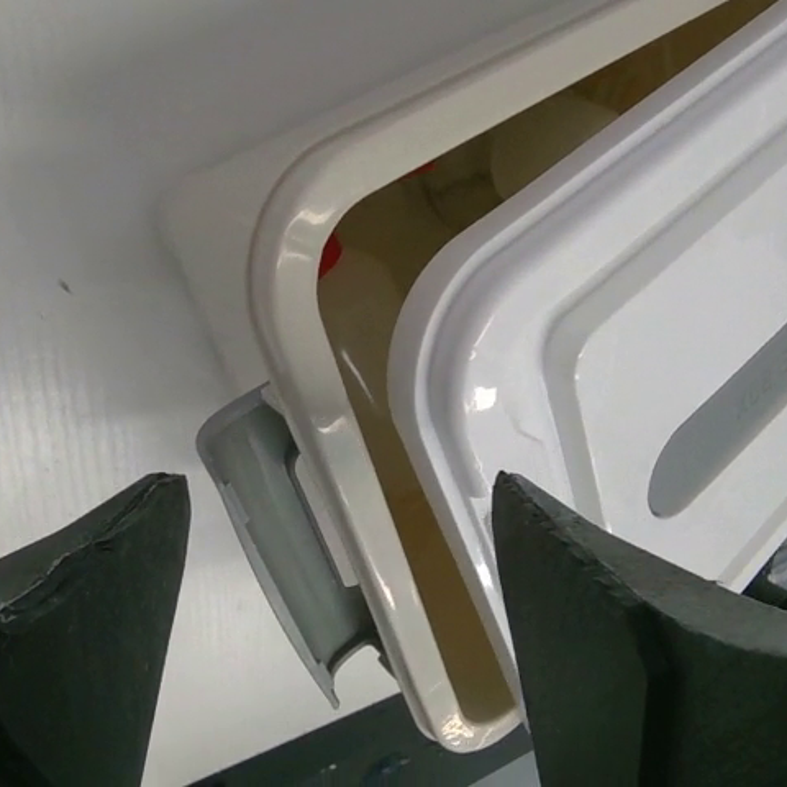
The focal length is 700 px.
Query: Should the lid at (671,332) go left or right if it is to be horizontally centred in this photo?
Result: left
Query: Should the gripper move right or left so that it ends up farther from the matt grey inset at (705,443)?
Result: left
